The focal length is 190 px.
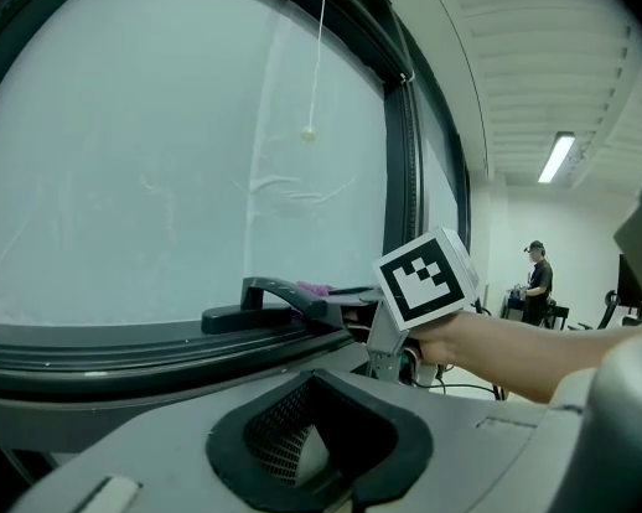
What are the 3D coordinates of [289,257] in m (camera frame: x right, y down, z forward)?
(-0.050, 0.001, 0.296)

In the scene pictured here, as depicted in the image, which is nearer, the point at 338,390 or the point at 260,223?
the point at 338,390

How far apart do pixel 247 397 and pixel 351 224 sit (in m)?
0.380

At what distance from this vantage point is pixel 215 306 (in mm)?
214

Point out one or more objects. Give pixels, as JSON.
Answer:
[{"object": "person", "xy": [537, 279]}]

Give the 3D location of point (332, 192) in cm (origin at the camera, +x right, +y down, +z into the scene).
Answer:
(2.4, -12.6, 36.3)

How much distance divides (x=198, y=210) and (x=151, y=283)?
0.102 m

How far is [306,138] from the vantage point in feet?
0.705

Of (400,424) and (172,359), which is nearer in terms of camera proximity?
(400,424)

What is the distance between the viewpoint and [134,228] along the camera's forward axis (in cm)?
14.5

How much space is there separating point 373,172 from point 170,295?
50.6 cm

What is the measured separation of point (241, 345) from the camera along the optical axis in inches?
6.52

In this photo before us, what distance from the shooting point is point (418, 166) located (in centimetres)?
48.1

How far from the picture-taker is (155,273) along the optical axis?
0.163m

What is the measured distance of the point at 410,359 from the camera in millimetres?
164

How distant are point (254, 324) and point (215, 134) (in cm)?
24.9

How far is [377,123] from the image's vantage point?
0.489 m
